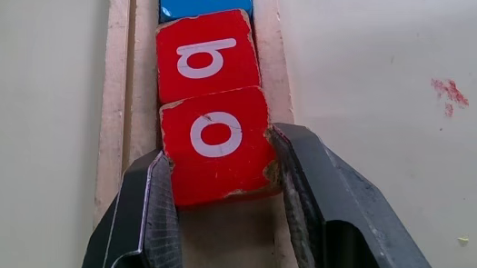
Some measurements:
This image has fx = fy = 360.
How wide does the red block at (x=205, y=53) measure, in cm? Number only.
2.9

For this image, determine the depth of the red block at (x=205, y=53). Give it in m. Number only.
0.108

